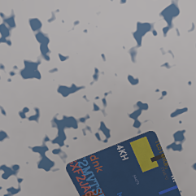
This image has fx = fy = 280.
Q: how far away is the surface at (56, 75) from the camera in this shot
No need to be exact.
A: The depth is 15 centimeters.
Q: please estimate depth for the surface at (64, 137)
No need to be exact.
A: 15 centimeters or so.
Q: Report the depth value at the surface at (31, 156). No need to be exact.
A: 16 centimeters, roughly.
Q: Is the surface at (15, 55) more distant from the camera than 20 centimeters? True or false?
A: false
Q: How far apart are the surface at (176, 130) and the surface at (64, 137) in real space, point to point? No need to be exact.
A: About 6 centimeters.
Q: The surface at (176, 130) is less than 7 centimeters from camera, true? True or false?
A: false
